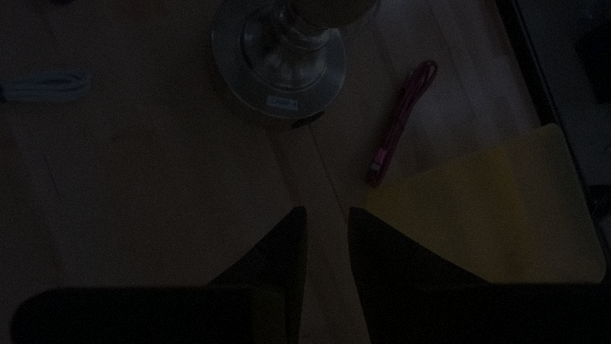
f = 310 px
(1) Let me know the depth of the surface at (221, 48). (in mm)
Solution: 246 millimetres
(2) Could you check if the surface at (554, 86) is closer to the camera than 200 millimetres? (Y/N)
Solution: N
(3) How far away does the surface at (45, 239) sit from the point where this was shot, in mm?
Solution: 212 millimetres
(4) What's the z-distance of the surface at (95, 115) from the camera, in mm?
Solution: 236 millimetres
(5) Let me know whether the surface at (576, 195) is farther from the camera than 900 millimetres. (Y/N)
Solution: N
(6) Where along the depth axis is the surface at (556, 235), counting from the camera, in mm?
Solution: 390 millimetres
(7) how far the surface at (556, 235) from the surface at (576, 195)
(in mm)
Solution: 58 millimetres
